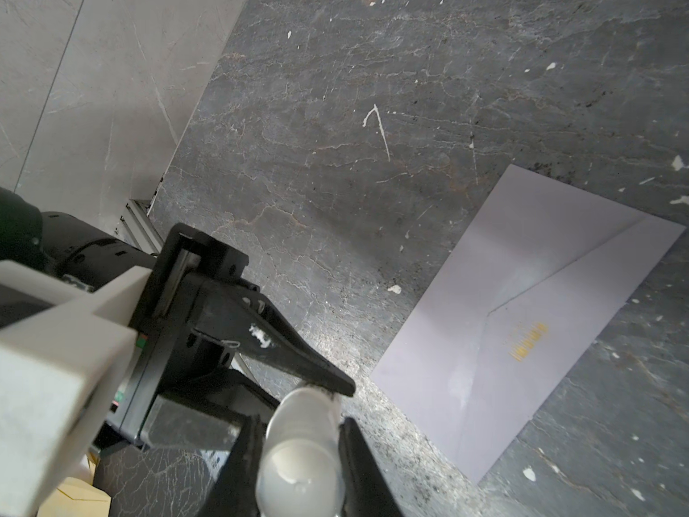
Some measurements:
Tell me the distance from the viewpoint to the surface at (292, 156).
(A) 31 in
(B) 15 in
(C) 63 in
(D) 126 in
B
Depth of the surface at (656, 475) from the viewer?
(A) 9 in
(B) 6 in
A
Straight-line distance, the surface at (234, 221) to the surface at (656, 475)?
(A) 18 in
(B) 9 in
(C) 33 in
A
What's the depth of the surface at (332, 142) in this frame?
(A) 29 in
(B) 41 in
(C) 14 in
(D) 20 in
C
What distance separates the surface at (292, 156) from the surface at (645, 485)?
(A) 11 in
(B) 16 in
B
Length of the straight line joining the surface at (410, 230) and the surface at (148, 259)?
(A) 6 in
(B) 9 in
B
